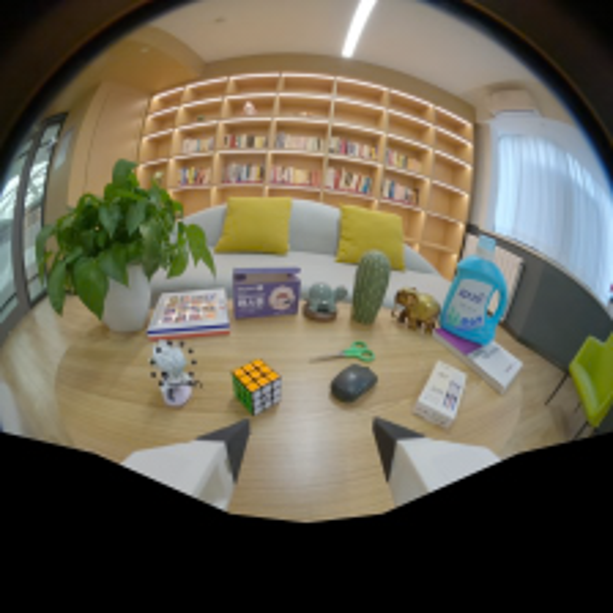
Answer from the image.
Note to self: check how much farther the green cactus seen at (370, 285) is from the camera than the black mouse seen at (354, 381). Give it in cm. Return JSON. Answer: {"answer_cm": 17.8}
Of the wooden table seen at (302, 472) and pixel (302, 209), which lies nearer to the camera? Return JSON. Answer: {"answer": "wooden table seen at (302, 472)"}
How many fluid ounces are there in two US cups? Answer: There are 16 US fluid ounces in two US cups.
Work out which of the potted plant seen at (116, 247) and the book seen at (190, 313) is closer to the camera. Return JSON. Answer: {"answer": "potted plant"}
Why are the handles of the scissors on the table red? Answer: The handles of the scissors are green, not red.
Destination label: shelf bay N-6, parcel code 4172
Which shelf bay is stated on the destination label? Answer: Bay N-6
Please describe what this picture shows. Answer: A wide-angle view shows a wooden table holding assorted objects, including a plant, a puzzle cube and a detergent bottle, with a sofa and lit bookshelves behind it and two gripper jaws in the foreground.
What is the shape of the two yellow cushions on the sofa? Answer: Approximately square
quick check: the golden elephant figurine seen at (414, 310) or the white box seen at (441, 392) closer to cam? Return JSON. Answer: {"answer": "white box"}
